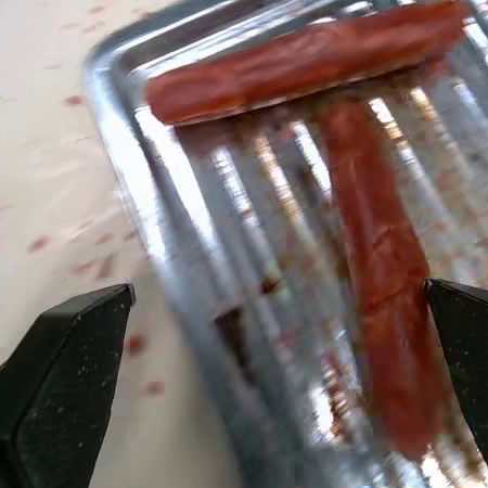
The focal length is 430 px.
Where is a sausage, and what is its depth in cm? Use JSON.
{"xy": [320, 56], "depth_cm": 11.8}
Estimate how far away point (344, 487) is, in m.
0.10
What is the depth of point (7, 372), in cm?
6.3
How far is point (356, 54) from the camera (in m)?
0.12
